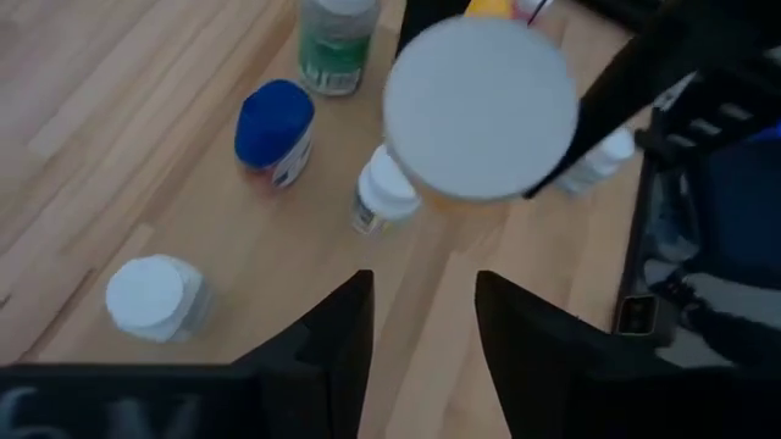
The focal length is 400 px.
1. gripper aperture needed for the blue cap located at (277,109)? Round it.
0.04 metres
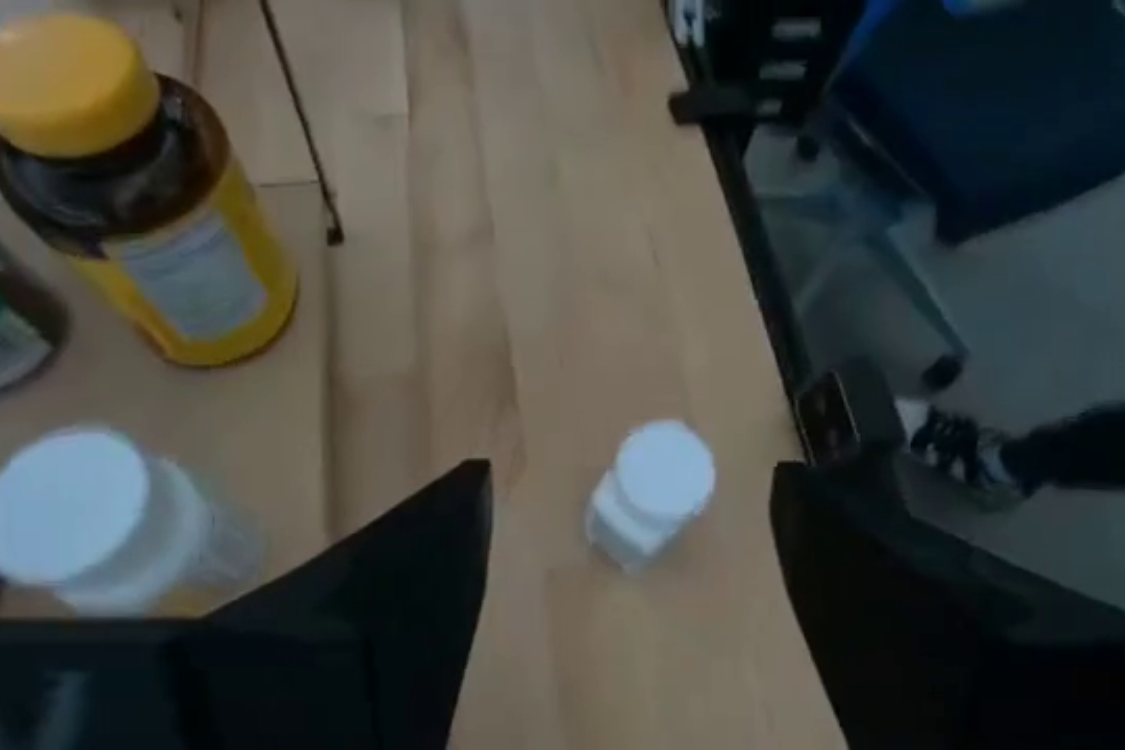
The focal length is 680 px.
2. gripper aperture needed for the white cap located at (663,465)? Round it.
0.04 metres
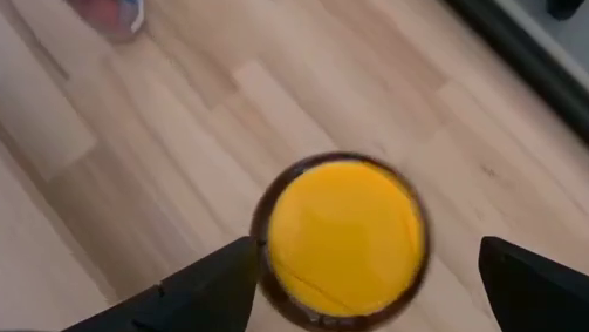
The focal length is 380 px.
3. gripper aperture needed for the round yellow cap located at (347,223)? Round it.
0.05 metres
